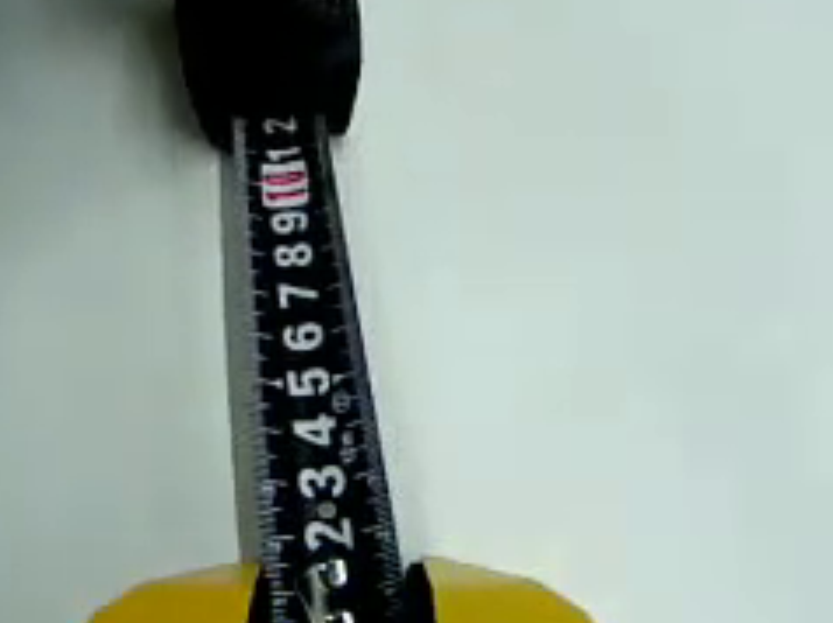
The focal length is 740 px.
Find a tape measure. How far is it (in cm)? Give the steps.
Position in the image: (316, 453)
Endpoints: (249, 397), (367, 381)
Size in the image = √((367 - 249)² + (397 - 381)²) = 119 px
True size ≈ 2.2 cm
Distance from the camera = focal length × true size / size in the image = 740 × 2.2 / 119 = 13.7 cm
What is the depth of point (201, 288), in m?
0.167
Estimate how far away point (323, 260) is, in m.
0.155
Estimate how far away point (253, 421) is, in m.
0.133
